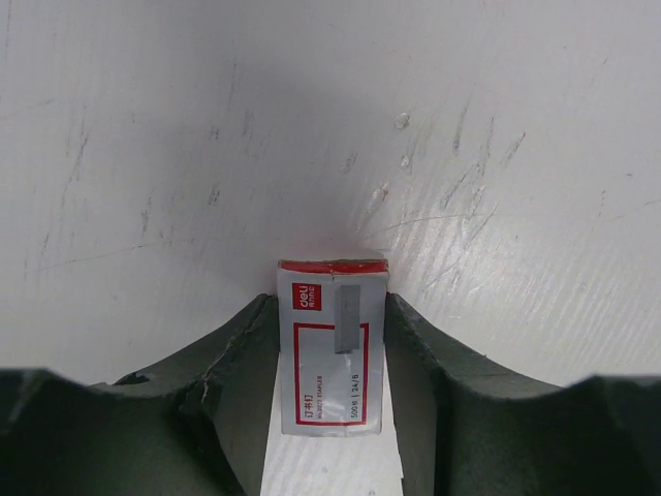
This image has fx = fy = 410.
- Which is at a greater distance from the camera, point [406, 93] or point [515, 358]?
- Point [515, 358]
- Give the depth of point [40, 277] relative to the camera.
- 14.6 cm
- What's the depth to point [573, 351]?
- 16.3 cm
- What's the distance from my viewpoint to point [374, 74]?
- 13.1 cm
